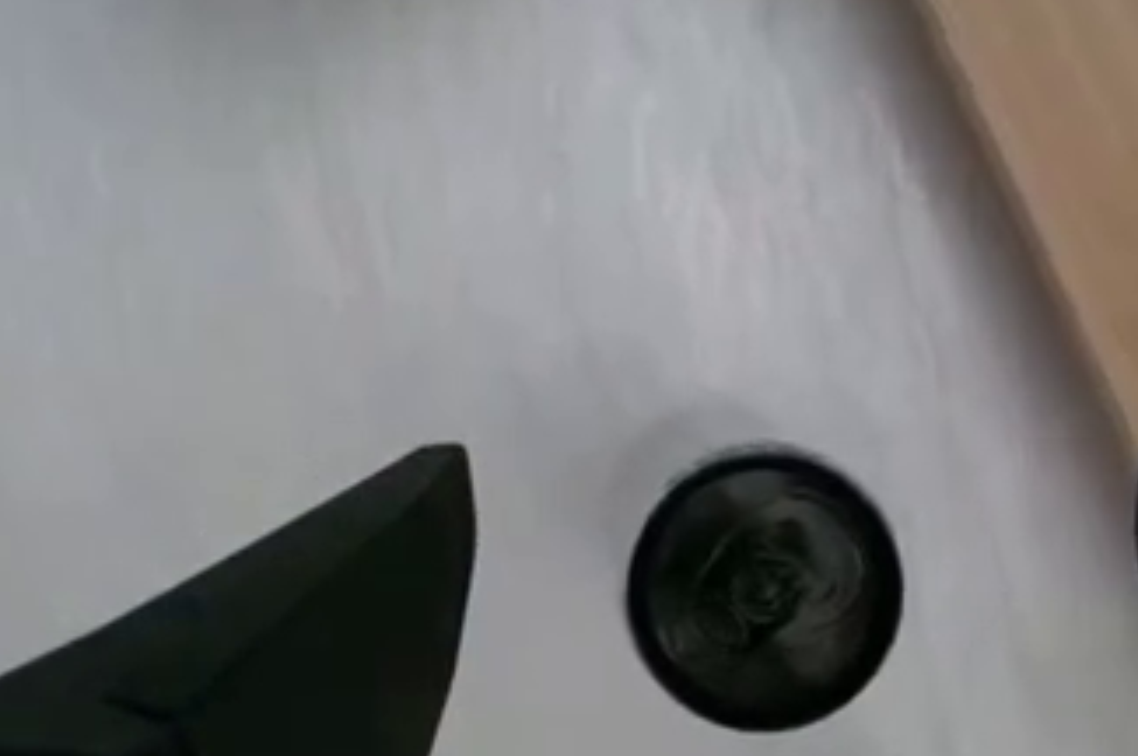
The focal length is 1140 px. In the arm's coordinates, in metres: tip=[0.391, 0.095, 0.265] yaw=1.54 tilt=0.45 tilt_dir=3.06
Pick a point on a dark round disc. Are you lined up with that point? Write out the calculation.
Dark round disc: pixel (765, 586)
Going straight down, the gripper lands at: (743, 469)
Gap right in the picture ≈ 0.005 m
Gap up in the picture ≈ -0.023 m
Picture right, in the arm's axes = (cos(yaw), sin(yaw)) = (cos(1.54), sin(1.54)) = (0.031, 1.000)
Picture up, in the arm's axes = (-sin(yaw), cos(yaw)) = (-1.000, 0.031)
Move = gap right × picture right + gap up × picture up = 0.005 × (0.031, 1.000) + (-0.023) × (-1.000, 0.031) = (0.023, 0.004) m
Goal = tip + move = (0.391, 0.095) + (0.023, 0.004) = (0.414, 0.099) m
Length of the move = √(0.023² + 0.004²) = 0.023 m
Lined up (within 0.02 m)? 0.023 ≥ 0.02, so no
